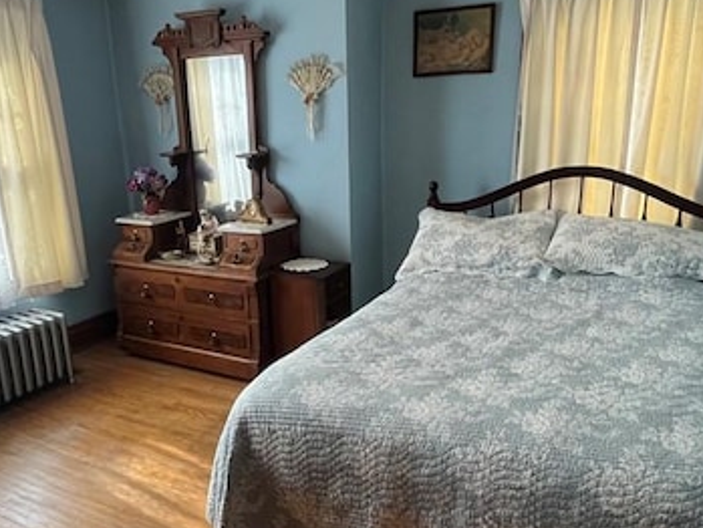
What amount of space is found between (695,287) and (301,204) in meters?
2.07

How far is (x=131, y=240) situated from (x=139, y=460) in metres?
1.58

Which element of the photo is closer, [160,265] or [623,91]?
[623,91]

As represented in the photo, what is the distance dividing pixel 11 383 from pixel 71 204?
1.13 m

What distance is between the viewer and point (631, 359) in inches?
73.9

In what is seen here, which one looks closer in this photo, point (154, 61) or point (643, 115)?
point (643, 115)

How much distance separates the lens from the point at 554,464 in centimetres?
136

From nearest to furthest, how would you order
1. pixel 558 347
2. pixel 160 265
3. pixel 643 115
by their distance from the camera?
pixel 558 347 < pixel 643 115 < pixel 160 265

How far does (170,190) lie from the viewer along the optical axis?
3866 millimetres

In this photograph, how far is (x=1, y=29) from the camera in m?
3.14

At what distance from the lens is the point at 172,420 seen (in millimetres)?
2942

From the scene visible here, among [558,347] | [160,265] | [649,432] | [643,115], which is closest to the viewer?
[649,432]

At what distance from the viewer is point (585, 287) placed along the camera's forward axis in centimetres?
259

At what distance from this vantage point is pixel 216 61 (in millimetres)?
3644

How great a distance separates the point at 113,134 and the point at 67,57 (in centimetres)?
56

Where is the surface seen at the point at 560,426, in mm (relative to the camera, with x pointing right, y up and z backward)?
(508, -401, -1474)

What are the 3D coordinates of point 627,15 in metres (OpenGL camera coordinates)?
(1.27, 1.14, -2.91)

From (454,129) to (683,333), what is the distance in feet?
5.92

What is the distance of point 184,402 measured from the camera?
3.14 meters

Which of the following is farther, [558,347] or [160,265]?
[160,265]

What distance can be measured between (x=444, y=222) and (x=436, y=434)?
5.83ft

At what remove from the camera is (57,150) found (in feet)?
11.3

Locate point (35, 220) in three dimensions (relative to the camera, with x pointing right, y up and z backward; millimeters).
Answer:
(-1834, 243, -3352)
